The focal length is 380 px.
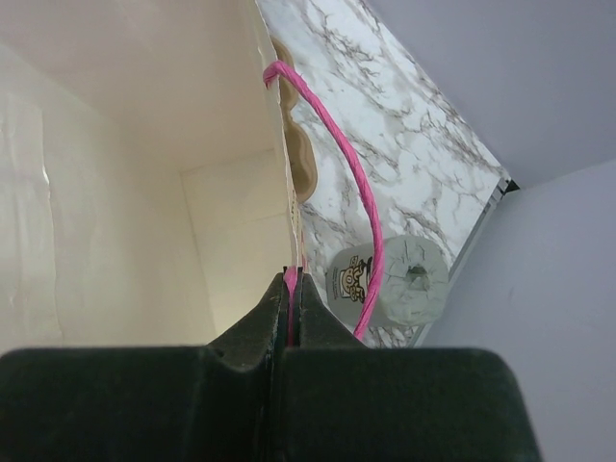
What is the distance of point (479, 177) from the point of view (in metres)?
0.665

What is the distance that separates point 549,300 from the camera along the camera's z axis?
479 millimetres

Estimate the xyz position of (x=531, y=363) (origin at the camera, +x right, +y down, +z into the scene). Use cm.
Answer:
(25.8, 15.2, 43.7)

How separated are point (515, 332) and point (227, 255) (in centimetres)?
37.6

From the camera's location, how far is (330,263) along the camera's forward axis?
0.505 meters

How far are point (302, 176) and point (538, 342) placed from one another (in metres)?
0.345

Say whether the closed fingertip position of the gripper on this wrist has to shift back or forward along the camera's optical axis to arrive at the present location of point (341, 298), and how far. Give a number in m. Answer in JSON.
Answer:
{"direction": "forward", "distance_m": 0.311}

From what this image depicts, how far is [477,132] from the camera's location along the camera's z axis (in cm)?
68.3

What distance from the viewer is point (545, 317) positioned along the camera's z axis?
467mm

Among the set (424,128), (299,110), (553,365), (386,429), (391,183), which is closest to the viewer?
(386,429)

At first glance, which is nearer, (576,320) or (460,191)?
(576,320)

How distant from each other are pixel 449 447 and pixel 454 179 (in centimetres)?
65.8

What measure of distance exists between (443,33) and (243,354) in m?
0.660

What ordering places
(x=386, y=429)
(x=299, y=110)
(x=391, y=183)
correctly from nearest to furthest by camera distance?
(x=386, y=429) → (x=299, y=110) → (x=391, y=183)

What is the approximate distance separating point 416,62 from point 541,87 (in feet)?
0.660

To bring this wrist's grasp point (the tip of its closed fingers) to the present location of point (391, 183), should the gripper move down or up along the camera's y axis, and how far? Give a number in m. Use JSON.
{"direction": "up", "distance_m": 0.095}

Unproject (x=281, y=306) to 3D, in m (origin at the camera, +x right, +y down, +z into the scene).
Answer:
(-0.008, 0.021, 0.108)

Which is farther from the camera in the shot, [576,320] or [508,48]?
[508,48]

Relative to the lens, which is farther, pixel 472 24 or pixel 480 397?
pixel 472 24

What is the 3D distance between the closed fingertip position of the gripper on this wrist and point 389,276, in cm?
26.8

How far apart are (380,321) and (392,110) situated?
13.80 inches

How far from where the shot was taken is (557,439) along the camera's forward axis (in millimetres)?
362

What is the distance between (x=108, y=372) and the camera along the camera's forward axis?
0.033 m

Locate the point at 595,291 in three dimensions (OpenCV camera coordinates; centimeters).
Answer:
(33.6, 6.9, 44.1)

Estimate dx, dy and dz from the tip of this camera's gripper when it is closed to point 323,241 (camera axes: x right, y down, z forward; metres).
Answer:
(0.024, -0.009, 0.357)

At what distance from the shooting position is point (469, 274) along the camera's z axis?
0.632 m

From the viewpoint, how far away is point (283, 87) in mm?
459
